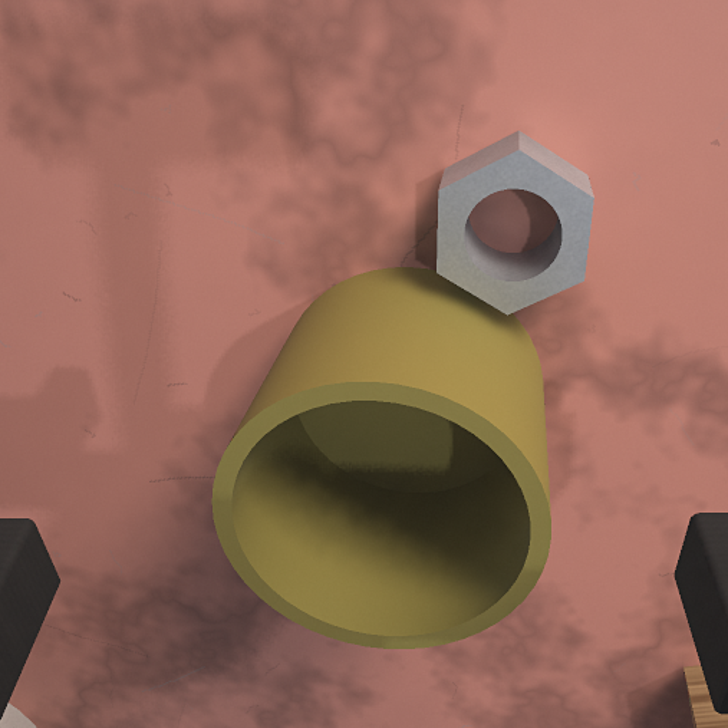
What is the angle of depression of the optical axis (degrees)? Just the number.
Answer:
59
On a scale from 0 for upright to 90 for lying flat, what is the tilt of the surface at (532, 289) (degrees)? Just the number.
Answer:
90
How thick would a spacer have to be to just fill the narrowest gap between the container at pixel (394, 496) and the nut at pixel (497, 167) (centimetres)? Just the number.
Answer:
0.4
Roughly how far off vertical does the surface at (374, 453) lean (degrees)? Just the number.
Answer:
90
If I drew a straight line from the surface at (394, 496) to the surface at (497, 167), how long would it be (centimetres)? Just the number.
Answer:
9.7
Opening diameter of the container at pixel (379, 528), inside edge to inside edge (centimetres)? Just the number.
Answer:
6.0
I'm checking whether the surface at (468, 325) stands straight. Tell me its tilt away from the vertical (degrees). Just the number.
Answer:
0
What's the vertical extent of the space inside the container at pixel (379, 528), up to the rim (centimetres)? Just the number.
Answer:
4.9
